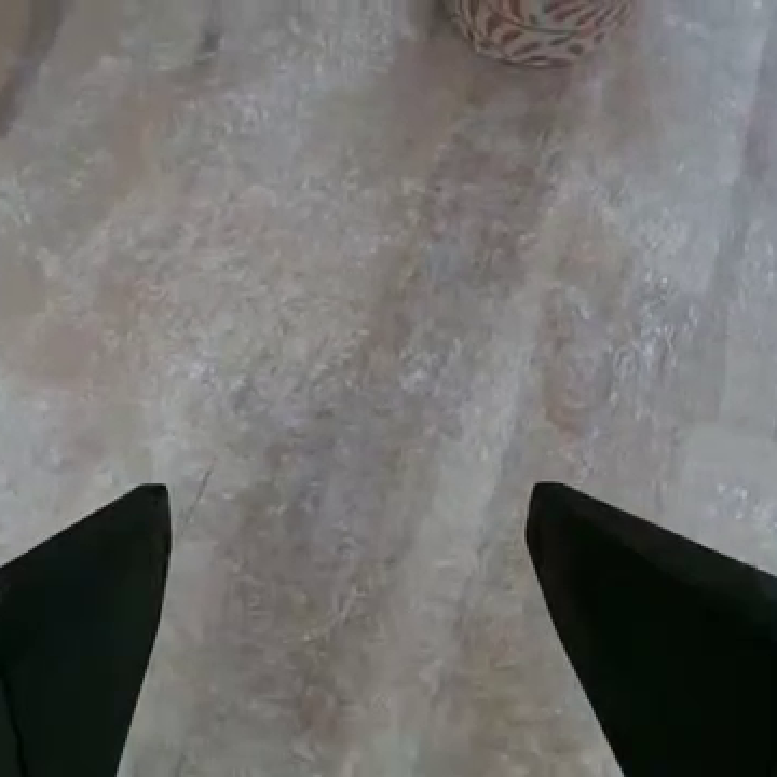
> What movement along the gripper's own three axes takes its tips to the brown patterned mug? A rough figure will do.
Right: 69 mm, up: 89 mm, forward: 157 mm
